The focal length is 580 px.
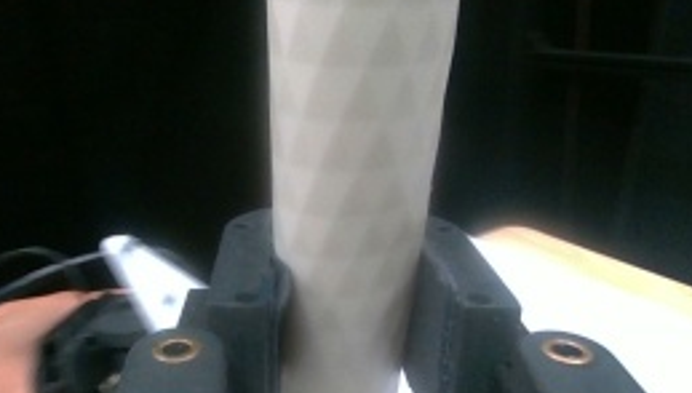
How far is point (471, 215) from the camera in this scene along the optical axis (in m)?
1.626

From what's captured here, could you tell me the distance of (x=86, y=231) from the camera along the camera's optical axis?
1051 millimetres

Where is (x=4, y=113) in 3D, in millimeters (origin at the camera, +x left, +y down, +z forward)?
(570, -139, 928)

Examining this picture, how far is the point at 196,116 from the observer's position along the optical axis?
1121 mm

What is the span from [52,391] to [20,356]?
0.097 ft

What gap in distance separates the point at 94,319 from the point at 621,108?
51.38 inches

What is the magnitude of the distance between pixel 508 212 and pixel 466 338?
1.540m

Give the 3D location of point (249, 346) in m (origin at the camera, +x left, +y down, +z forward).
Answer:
(0.013, 0.020, 0.075)

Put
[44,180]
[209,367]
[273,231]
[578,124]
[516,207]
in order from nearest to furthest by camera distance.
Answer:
[209,367]
[273,231]
[44,180]
[578,124]
[516,207]

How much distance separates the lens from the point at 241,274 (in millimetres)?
82

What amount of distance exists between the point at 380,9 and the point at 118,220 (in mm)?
1108

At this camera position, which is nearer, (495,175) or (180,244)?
(180,244)

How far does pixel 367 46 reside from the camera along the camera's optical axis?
0.070 meters

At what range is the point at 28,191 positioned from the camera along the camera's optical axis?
97.6 centimetres

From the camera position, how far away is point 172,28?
41.42 inches

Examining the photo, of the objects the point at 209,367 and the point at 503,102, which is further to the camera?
the point at 503,102

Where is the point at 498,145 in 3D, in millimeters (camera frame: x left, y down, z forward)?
(-378, -124, 1520)

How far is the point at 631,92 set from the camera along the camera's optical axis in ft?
4.265

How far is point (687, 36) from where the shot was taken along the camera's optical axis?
1468 millimetres

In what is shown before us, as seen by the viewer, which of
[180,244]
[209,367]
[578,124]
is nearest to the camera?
[209,367]

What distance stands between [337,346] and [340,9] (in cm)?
4.9

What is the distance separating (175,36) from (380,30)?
1.075 metres

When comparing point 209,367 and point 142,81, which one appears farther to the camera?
point 142,81
